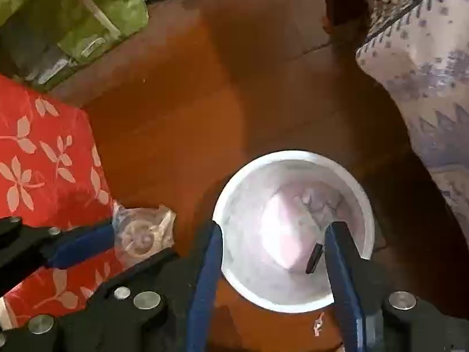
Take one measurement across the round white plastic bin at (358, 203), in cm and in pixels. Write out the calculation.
Physical size ≈ 18.8 cm
Edges: (237, 293), (343, 167)
Size in pixels = √((343 - 237)² + (293 - 167)²) = 165 px
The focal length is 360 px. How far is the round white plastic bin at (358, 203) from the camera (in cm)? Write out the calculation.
Depth = focal length · physical size / size in pixels = 360 · 18.8 / 165 = 41.0 cm
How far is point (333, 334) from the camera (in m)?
0.528
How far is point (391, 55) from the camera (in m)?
0.214
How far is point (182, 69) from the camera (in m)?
0.679
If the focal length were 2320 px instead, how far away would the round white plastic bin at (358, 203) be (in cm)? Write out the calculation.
Depth = focal length · physical size / size in pixels = 2320 · 18.8 / 165 = 264.3 cm
